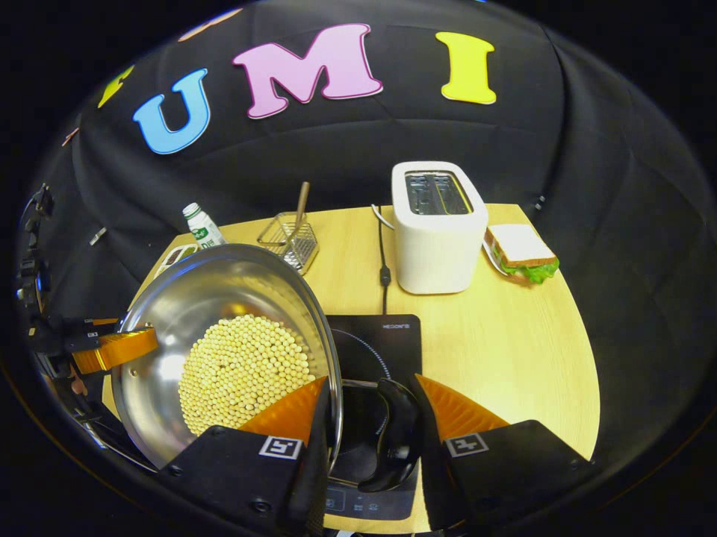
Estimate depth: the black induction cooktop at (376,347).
Close to 30.0 cm.
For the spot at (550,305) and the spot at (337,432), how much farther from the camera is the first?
23.4 cm.
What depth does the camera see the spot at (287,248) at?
I'd say 44.1 cm.
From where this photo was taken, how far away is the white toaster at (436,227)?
I'd say 28.0 cm.
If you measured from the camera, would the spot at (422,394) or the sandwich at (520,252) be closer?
Closer: the spot at (422,394)
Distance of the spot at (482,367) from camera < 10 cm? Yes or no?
no
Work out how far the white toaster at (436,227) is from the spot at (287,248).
28.0 cm or so.
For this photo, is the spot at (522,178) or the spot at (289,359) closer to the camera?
The closer one is the spot at (289,359).
